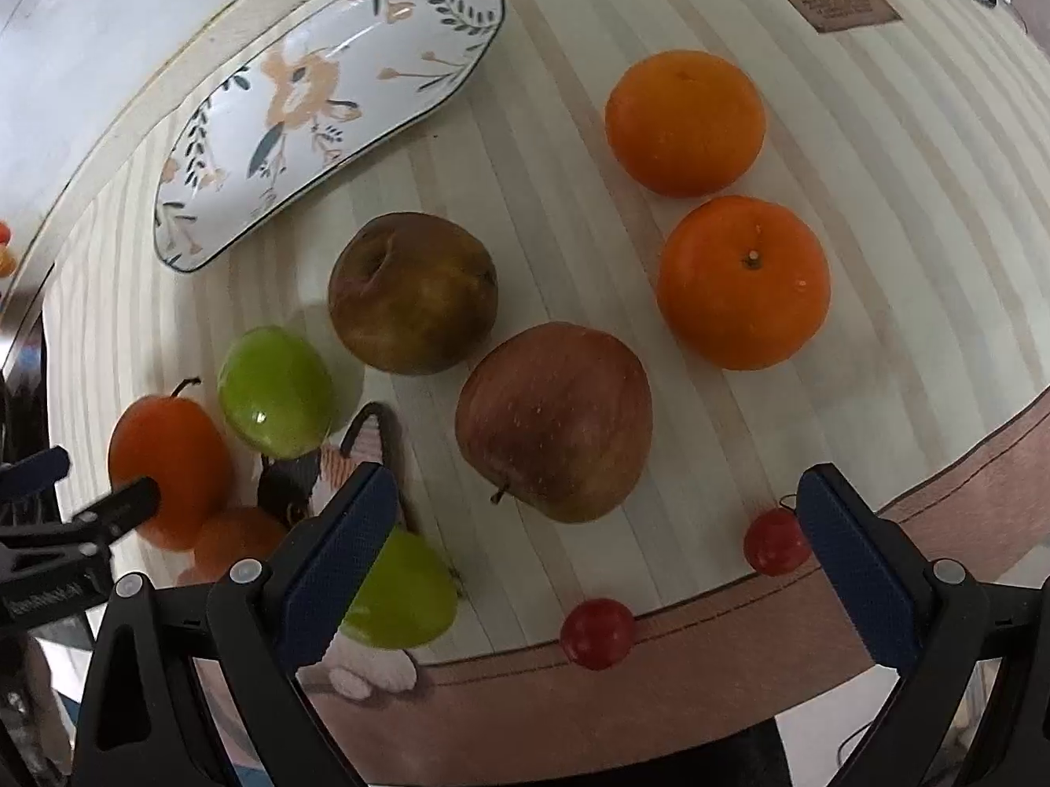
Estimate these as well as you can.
For my lab report, what is the width of the red apple? (in inches) Answer: 2.5 inches
The striped tablecloth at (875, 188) to the brown label at (839, 4), how far? (in inches) Answer: 5.4 inches
For this image, determine the depth of the brown label. (in inches) Answer: 8.8 inches
Determine whether the red apple or the striped tablecloth is closer to the camera. Answer: the red apple
